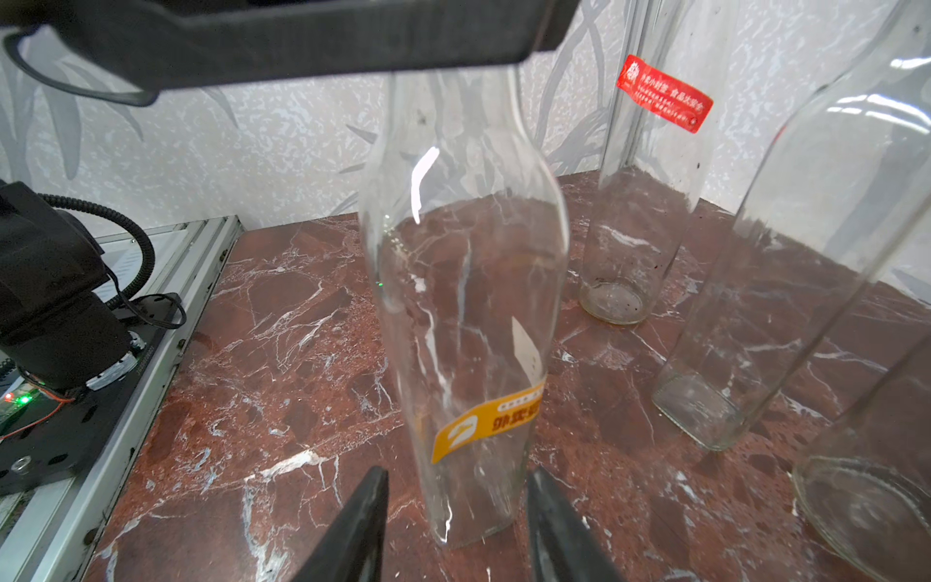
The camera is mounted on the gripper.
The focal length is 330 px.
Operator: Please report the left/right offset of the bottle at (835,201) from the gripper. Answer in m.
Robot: right 0.156m
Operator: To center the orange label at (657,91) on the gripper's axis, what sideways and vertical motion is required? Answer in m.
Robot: right 0.132m; up 0.103m
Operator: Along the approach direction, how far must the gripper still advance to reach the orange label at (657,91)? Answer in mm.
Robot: 188mm
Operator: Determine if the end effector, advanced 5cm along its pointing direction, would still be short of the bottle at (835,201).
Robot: yes
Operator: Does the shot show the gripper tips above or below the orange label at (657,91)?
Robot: below
